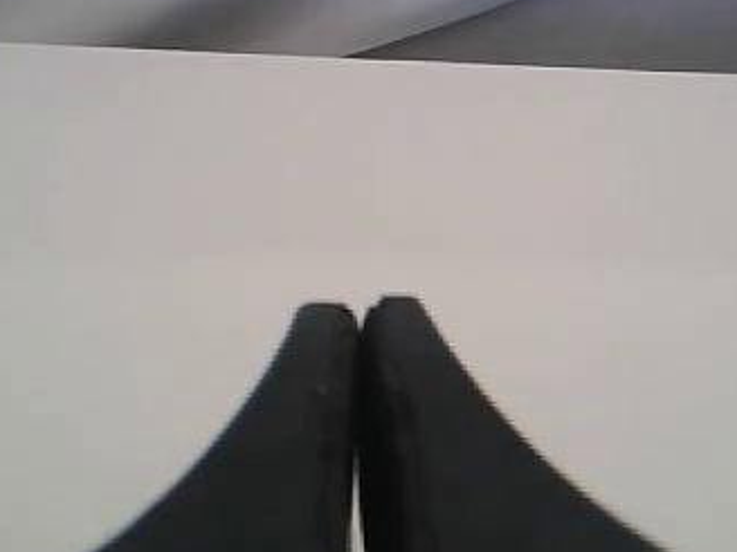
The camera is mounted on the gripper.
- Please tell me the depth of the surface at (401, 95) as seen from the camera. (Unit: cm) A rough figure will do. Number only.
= 66
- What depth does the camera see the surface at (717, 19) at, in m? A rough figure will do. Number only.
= 0.94
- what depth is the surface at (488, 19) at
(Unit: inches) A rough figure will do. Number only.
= 37
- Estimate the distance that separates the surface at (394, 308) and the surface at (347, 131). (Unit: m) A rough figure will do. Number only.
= 0.51
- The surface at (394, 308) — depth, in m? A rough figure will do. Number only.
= 0.11
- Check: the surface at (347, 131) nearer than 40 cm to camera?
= No.
